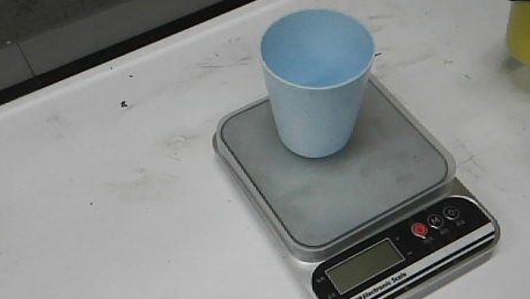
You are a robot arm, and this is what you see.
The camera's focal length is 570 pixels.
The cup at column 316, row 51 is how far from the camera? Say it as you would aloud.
forty centimetres
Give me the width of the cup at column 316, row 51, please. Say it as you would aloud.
six centimetres
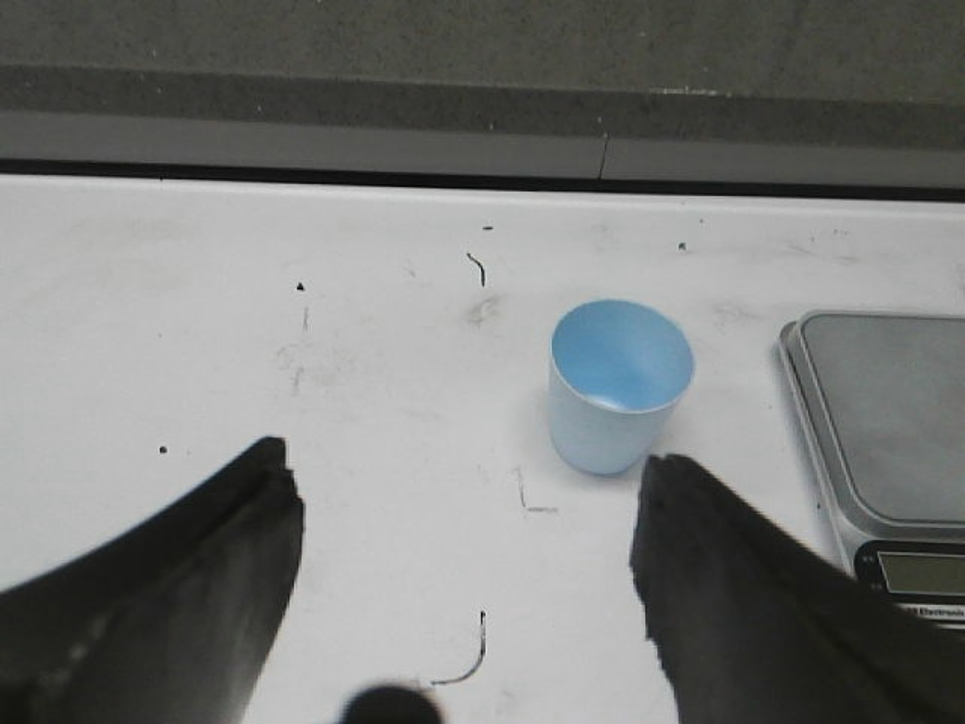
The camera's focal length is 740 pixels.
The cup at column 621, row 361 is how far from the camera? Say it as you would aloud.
forty-three centimetres
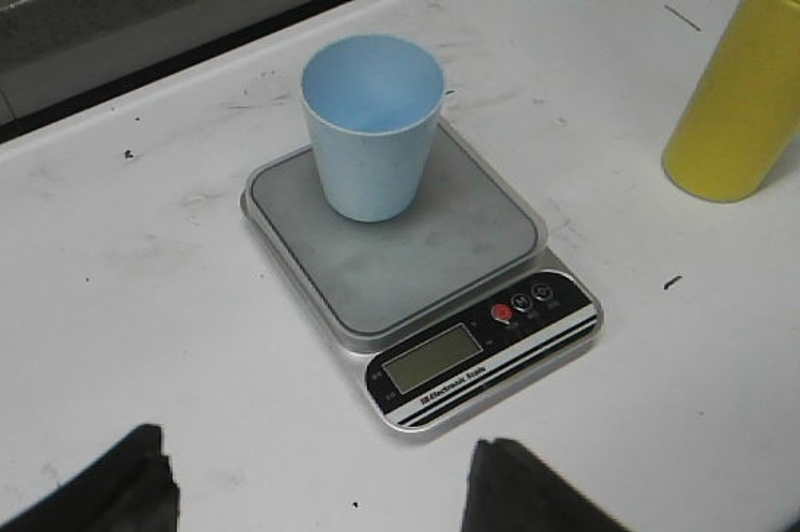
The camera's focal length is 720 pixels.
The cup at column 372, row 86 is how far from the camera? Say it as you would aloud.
forty centimetres
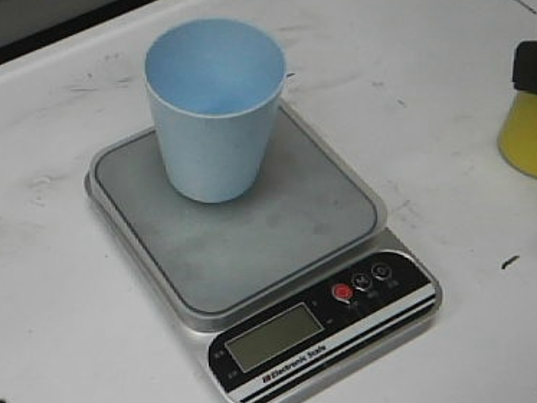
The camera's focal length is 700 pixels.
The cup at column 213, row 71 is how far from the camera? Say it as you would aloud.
forty centimetres
